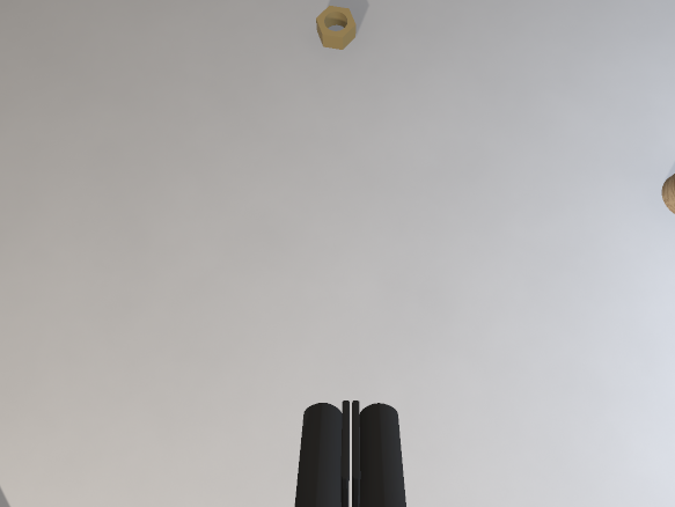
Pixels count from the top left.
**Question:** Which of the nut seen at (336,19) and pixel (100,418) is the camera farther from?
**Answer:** From the camera's viewpoint, the farther of the nut seen at (336,19) and pixel (100,418) is the nut seen at (336,19).

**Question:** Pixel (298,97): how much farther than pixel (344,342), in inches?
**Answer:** With pixel (344,342) set to zero depth, pixel (298,97) sits at 2.0 inches.

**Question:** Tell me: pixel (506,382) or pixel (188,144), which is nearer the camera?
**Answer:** Of pixel (188,144) and pixel (506,382), the one nearer the lens is pixel (506,382).

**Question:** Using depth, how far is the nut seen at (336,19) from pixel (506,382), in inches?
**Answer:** A straight line from the nut seen at (336,19) to pixel (506,382) would be 11.2 inches long.

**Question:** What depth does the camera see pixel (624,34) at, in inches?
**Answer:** The depth at pixel (624,34) is 14.8 inches.

